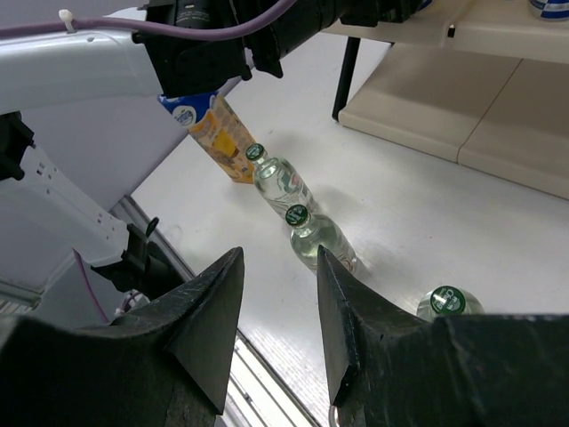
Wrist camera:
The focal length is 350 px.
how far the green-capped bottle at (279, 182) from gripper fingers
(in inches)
around 14.0 in
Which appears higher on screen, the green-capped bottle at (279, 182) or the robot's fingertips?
the green-capped bottle at (279, 182)
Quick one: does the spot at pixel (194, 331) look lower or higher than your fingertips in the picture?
lower
